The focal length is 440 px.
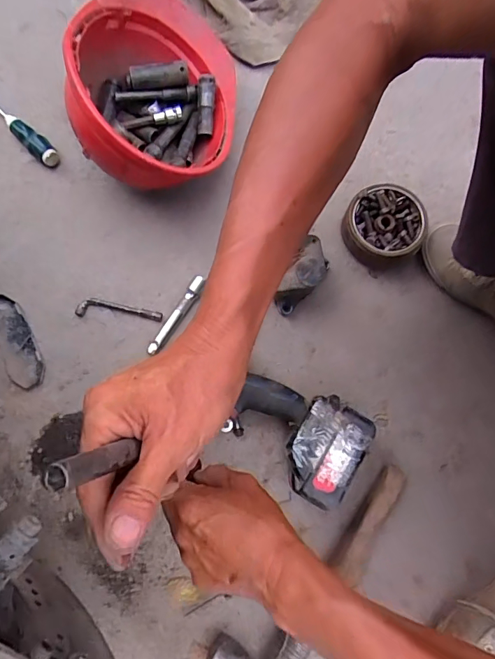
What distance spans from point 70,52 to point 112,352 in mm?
353

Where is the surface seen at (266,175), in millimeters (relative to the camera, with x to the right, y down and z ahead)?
(12, -100, 281)

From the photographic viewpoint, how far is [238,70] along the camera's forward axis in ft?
2.223

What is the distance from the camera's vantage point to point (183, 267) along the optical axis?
61.3 centimetres

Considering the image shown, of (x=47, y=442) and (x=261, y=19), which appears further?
(x=261, y=19)

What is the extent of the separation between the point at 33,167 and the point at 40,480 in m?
0.442

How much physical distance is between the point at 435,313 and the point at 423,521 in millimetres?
269

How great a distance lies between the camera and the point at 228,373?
26.9 centimetres

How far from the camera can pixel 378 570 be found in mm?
536

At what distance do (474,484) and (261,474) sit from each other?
0.267 metres

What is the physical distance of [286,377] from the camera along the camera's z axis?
58.0 cm

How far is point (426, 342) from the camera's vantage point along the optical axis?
0.601 m

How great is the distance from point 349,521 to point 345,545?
0.095 feet

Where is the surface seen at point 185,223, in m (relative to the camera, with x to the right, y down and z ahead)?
(-0.089, -0.153, 0.622)

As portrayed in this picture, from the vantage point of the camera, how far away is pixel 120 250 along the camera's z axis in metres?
0.612

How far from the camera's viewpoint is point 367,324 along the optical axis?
0.610 metres

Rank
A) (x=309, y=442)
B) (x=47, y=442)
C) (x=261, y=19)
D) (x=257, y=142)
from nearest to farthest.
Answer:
(x=257, y=142) → (x=309, y=442) → (x=47, y=442) → (x=261, y=19)

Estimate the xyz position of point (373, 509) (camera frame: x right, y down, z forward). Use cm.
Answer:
(15.1, 21.6, 53.3)

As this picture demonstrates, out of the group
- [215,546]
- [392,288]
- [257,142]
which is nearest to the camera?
[257,142]

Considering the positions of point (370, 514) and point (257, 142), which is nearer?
point (257, 142)

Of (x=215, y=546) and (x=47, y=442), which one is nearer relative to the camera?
(x=215, y=546)

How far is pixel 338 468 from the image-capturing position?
0.491 m

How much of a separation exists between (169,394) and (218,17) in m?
0.664
